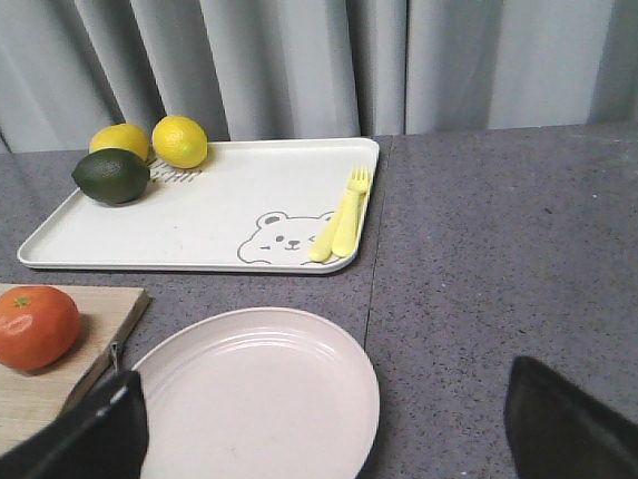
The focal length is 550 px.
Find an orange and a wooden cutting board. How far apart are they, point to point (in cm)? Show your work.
Orange: at (31, 323), depth ≈ 43.0 cm
Wooden cutting board: at (11, 403), depth ≈ 42.9 cm
Difference across the image ≈ 6.4 cm
Depth difference = 43.0 - 42.9 = 0.1 cm
Total distance = √(difference across the image² + depth difference²) = √(6.4² + 0.1²) = 6.4 cm
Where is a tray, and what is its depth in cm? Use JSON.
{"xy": [247, 212], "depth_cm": 62.7}
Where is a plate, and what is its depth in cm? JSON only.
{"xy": [262, 396], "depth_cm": 41.7}
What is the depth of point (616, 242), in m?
0.507
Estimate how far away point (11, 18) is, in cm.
71.9
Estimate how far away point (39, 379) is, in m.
0.446
